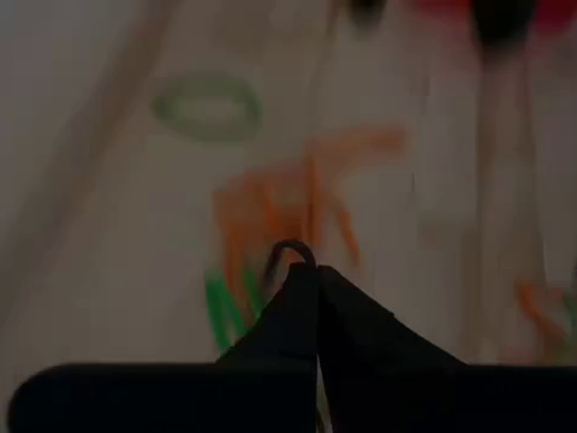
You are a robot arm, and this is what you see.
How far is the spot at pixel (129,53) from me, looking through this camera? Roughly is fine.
Around 28 centimetres.

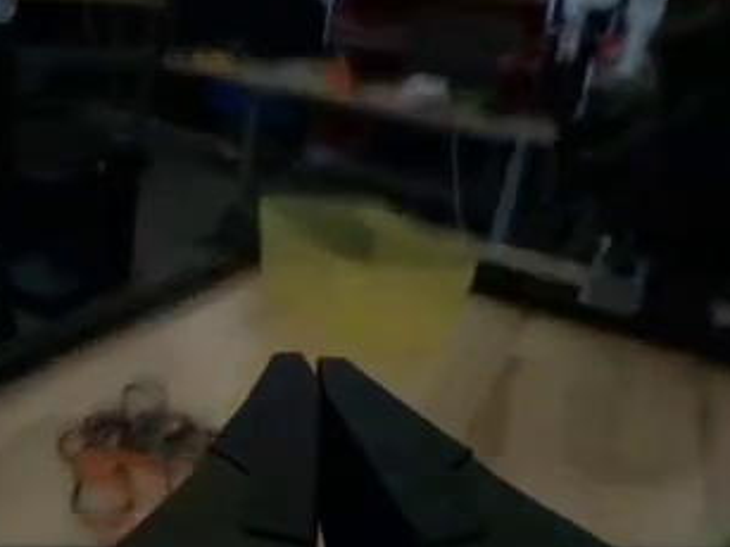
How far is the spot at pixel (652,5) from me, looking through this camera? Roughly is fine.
Around 229 centimetres.

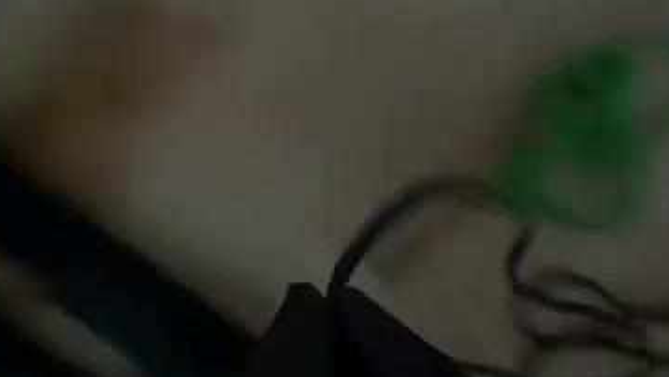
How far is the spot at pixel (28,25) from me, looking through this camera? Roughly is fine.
Around 19 centimetres.

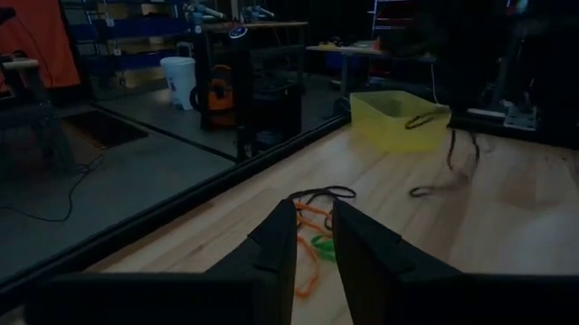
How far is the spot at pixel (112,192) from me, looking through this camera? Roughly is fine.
Around 197 centimetres.

